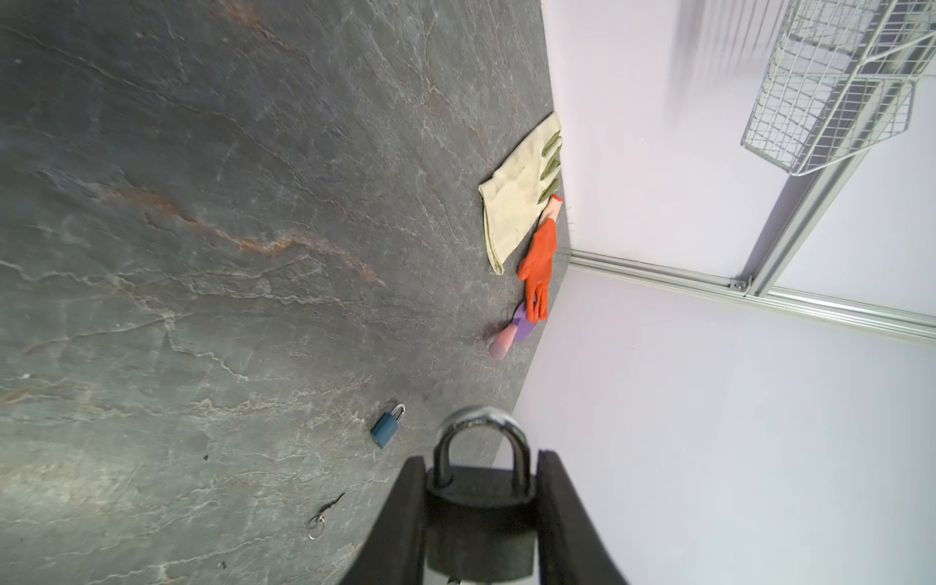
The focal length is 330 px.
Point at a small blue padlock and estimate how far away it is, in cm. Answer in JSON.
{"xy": [385, 427], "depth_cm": 32.6}
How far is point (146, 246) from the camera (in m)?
0.16
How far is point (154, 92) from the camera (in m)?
0.15
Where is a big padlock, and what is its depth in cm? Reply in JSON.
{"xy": [479, 500], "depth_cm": 8.7}
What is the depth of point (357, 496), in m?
0.33
